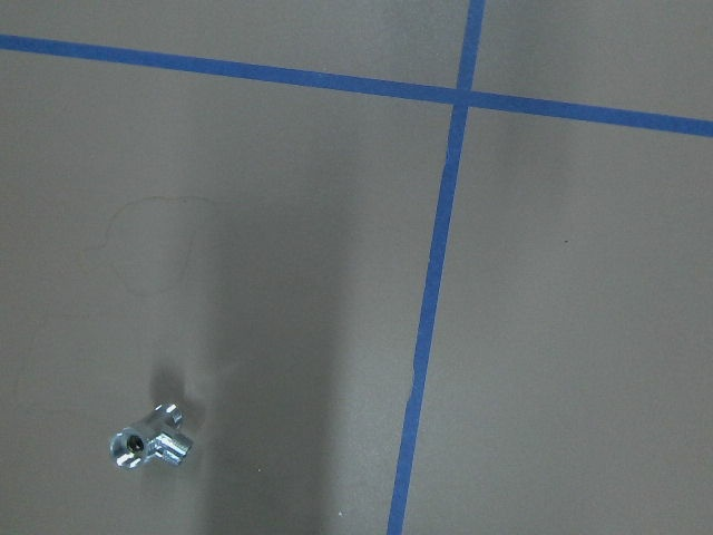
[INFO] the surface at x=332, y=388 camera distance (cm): 35
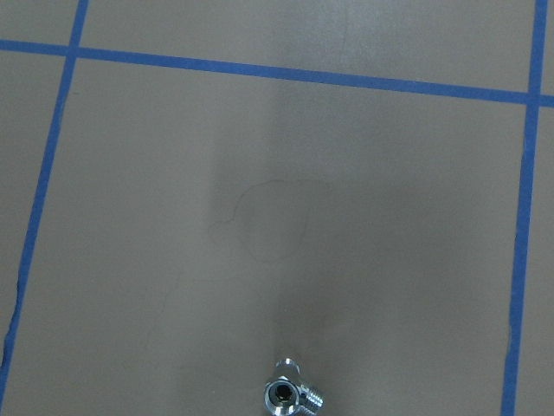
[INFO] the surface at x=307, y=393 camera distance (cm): 28
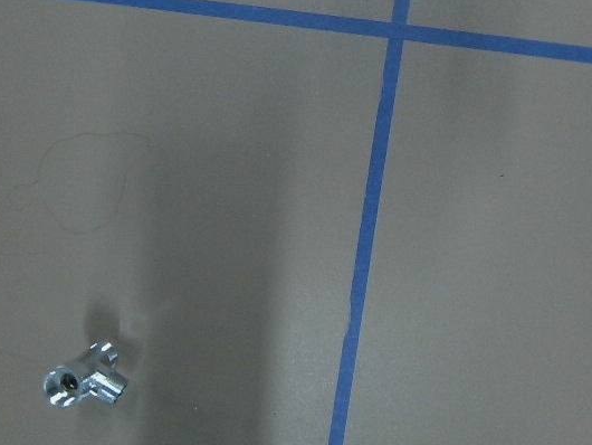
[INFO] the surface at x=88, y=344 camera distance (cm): 37
